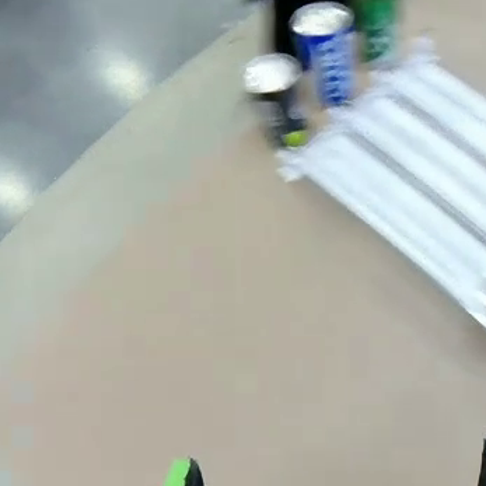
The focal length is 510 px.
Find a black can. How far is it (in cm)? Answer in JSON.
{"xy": [272, 74], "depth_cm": 47.5}
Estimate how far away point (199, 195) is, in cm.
58.0
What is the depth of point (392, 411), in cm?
49.5
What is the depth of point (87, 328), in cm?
56.2
